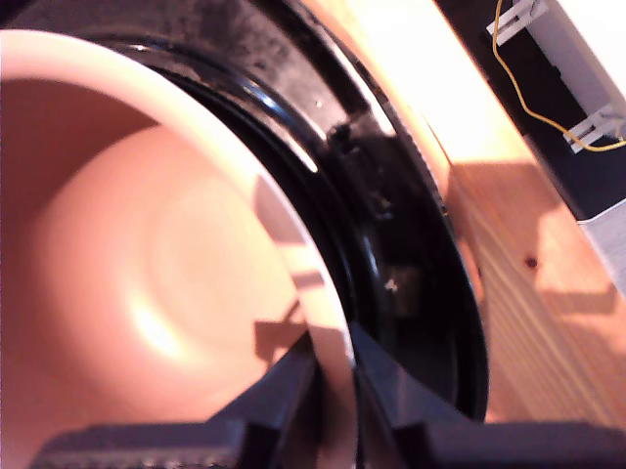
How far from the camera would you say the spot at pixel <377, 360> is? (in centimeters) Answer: 10.4 cm
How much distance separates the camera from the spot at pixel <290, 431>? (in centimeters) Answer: 8.3 cm
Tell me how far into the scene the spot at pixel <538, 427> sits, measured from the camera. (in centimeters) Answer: 5.6 cm
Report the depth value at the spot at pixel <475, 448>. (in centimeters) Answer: 5.3 cm
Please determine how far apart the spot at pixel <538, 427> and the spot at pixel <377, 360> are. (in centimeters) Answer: 5.0 cm
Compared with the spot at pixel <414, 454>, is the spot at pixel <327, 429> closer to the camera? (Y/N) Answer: N
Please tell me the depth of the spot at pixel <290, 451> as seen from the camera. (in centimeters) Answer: 8.4 cm
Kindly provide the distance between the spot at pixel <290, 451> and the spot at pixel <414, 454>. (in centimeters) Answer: 3.0 cm
